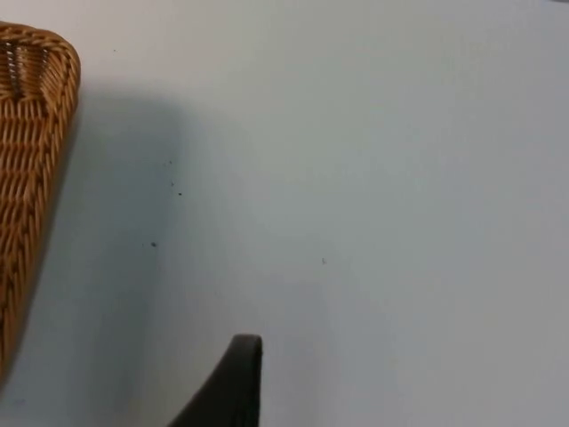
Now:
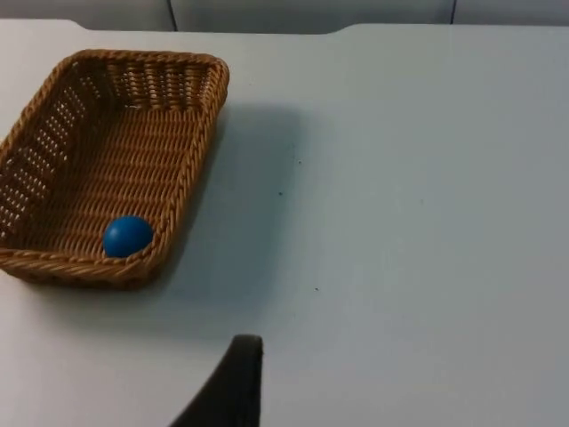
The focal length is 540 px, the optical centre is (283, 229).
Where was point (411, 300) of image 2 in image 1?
[300, 408]
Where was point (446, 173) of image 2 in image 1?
[354, 223]
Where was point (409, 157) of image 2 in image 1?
[313, 196]
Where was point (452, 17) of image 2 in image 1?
out of view
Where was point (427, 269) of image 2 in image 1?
[321, 363]
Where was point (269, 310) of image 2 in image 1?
[134, 426]
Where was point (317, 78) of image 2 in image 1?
[207, 52]
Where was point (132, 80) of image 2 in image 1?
out of view
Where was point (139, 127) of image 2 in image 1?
out of view
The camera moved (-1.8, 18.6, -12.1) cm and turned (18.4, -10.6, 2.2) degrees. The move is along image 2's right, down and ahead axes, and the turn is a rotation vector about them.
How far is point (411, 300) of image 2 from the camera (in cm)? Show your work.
Same point in image 1: (300, 408)
Lens distortion: small
Without the rotation = (300, 408) rotated by (-18.4, 10.6, -2.2) degrees = (428, 638)
Disparity in y = 638 - 300 = 338 px
Pixels from centre = 638 - 229 = 409 px
Depth = (focal length · move down - pixels from centre · move ahead) / disparity = (540 · 18.6 - 409 · (-12.1)) / 338 = (10044 - (-4948.9)) / 338 = 14992.9 / 338 = 44.4 cm
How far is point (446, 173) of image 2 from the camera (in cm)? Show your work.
Same point in image 1: (354, 223)
Lens distortion: small
Without the rotation = (354, 223) rotated by (-18.4, 10.6, -2.2) degrees = (470, 401)
Disparity in y = 401 - 173 = 228 px
Pixels from centre = 401 - 229 = 172 px
Depth = (focal length · move down - pixels from centre · move ahead) / disparity = (540 · 18.6 - 172 · (-12.1)) / 228 = (10044 - (-2081.2)) / 228 = 12125.2 / 228 = 53.2 cm
